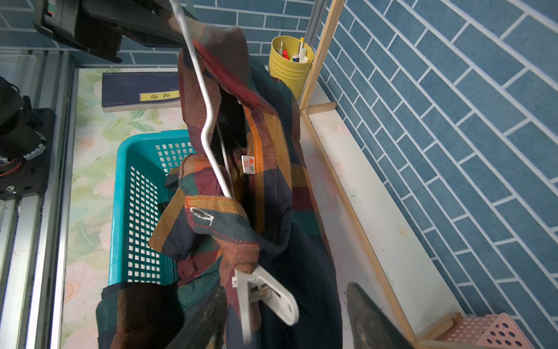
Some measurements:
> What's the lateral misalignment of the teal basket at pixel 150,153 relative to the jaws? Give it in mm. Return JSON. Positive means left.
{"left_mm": 248}
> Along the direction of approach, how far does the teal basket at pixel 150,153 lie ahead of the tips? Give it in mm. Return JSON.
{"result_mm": 282}
